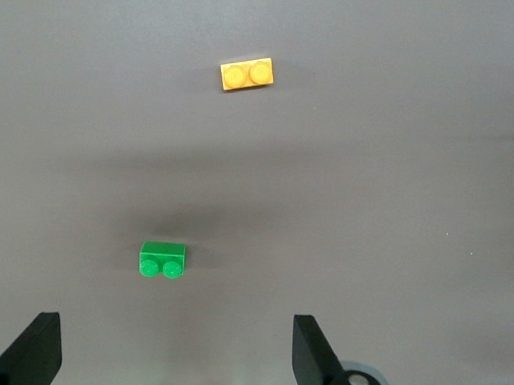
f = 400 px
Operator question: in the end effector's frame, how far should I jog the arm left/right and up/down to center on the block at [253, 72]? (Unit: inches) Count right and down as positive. 2.8, -6.2
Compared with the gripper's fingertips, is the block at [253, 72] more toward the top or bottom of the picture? top
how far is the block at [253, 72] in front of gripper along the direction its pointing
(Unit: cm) 33.1
